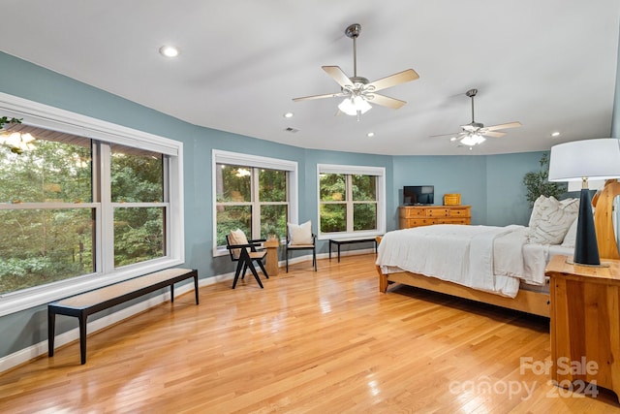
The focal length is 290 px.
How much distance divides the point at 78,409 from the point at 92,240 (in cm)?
177

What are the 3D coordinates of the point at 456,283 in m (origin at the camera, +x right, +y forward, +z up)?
(1.60, 3.16, -0.83)

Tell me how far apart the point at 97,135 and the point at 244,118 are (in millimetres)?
1777

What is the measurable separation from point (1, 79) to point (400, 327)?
3897mm

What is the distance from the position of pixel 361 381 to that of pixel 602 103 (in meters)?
5.06

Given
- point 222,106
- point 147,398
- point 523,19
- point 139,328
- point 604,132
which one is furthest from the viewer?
point 604,132

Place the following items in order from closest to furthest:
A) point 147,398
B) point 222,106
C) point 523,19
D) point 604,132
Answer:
point 147,398
point 523,19
point 222,106
point 604,132

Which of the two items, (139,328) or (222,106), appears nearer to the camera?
(139,328)

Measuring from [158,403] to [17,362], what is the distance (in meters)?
1.40

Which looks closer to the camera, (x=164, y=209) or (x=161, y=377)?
(x=161, y=377)

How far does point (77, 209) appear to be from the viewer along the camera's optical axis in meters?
2.88

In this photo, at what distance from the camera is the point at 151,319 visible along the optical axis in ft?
10.1

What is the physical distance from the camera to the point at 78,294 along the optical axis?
2.68m

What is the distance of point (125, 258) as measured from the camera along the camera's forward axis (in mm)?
3381

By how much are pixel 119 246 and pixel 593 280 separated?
4.17 m

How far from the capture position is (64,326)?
2.57 metres

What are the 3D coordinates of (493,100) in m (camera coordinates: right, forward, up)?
(2.42, 3.83, 1.40)

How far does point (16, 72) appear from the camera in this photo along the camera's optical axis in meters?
2.30

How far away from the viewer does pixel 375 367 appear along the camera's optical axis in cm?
211

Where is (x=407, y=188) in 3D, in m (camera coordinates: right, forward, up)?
(2.39, 7.13, 0.45)

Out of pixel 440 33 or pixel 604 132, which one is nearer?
pixel 440 33

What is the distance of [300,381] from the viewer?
1963 mm

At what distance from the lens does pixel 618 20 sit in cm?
228
